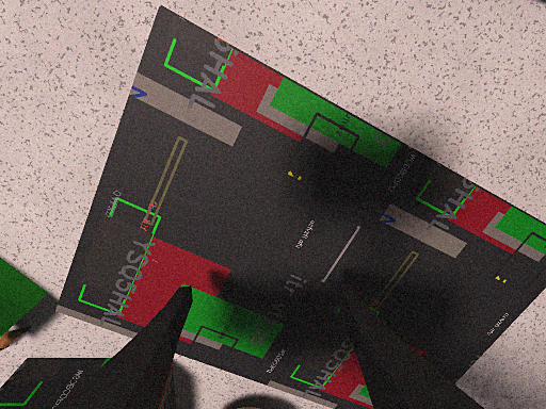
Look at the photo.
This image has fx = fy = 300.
Q1. Compute the depth of the book at (x=289, y=228) in camera coordinates.
a: 0.153 meters
b: 0.071 meters
A1. a

Q2. Can you tell how far point (x=370, y=265) is from the camera?
a: 0.088 meters
b: 0.162 meters
c: 0.047 meters
d: 0.026 meters
A2. b

Q3. What depth does the camera see point (x=256, y=273) at?
a: 0.111 meters
b: 0.161 meters
c: 0.234 meters
A3. b

Q4. Which is closer to where the photo was taken from, point (x=197, y=94) or point (x=4, y=141)?
a: point (x=197, y=94)
b: point (x=4, y=141)
A4. a

Q5. Give me the depth of point (x=39, y=26).
a: 0.205 meters
b: 0.136 meters
c: 0.060 meters
d: 0.091 meters
A5. b

Q6. For this image, is point (x=408, y=206) less than 0.2 meters away from the camera?
a: Yes
b: No
A6. a

Q7. What's the distance between the book at (x=289, y=228) and point (x=256, y=273)?
a: 0.019 meters
b: 0.050 meters
c: 0.031 meters
A7. c

Q8. What distance separates point (x=517, y=272) from the camera?
a: 0.081 meters
b: 0.116 meters
c: 0.057 meters
d: 0.166 meters
A8. d

